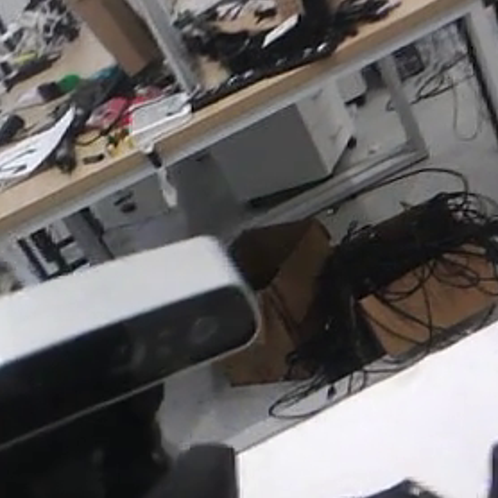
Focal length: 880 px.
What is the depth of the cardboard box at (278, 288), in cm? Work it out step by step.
Actual size ≈ 41.3 cm
Opposite edges: (271, 381), (283, 224)
Size in the image = √((283 - 271)² + (381 - 224)²) = 157 px
Distance from the camera = focal length · actual size / size in the image = 880 · 41.3 / 157 = 231.5 cm
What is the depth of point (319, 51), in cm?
168.2
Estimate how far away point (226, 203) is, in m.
3.334
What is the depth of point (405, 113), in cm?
307.2
